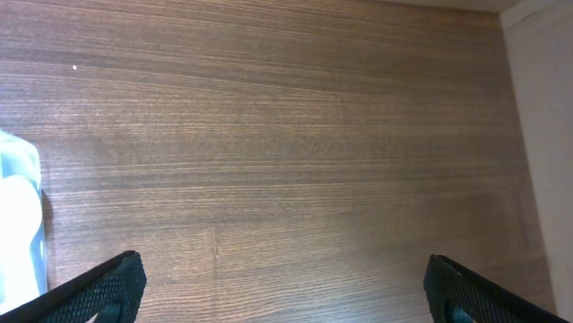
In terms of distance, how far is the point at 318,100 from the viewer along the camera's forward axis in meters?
0.37

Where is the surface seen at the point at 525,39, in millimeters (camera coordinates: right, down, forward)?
(378, -189, 449)

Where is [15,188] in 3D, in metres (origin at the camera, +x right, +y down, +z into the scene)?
(-0.247, 0.026, 0.265)

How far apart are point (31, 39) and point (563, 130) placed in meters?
0.67

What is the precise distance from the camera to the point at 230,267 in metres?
0.31

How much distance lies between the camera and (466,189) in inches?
16.30

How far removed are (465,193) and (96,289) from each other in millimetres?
459

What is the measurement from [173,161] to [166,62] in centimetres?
11.2

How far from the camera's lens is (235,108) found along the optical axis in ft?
1.11

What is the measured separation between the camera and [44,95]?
0.942ft

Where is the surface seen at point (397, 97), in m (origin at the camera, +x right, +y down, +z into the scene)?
(0.158, -0.088, 0.404)

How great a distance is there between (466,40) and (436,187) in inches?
9.69

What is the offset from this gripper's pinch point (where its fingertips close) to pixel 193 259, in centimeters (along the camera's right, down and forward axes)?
(-9.4, 6.9, 20.9)

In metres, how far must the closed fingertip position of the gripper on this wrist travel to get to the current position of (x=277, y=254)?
0.24

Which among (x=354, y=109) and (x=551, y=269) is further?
(x=551, y=269)

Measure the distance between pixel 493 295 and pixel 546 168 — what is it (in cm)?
50.7

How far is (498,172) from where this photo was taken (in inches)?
17.15

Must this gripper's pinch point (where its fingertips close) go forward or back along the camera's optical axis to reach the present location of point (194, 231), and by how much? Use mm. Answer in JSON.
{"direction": "forward", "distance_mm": 214}

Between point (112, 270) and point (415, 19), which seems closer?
point (112, 270)

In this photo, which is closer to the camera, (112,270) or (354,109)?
(112,270)

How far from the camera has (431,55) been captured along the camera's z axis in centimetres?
43.2

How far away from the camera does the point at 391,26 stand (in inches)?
16.48

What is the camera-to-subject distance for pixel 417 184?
39.3 centimetres

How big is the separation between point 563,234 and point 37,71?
698 mm

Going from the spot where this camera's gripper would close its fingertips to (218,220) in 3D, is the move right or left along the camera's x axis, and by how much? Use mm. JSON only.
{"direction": "left", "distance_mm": 71}

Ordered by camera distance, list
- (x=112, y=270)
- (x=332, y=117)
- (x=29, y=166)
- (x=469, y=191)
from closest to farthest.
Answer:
1. (x=112, y=270)
2. (x=29, y=166)
3. (x=332, y=117)
4. (x=469, y=191)

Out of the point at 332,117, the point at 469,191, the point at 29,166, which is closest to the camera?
the point at 29,166
